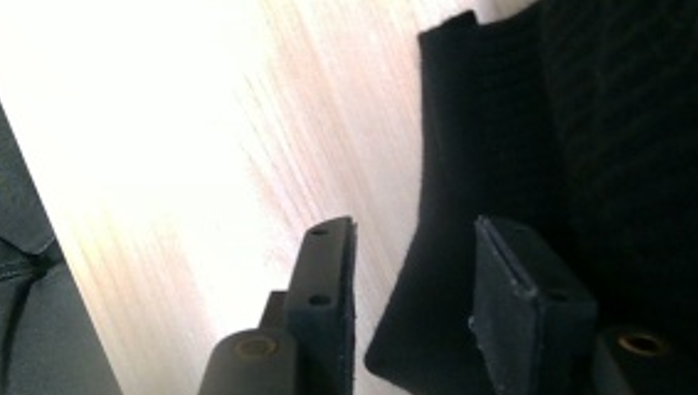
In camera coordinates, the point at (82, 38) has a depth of 17.6 cm.
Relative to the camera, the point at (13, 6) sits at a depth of 18.1 cm.
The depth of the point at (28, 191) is 32.6 cm.
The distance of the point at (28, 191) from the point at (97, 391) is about 12.6 cm.
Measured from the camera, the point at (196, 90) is 16.7 cm away.
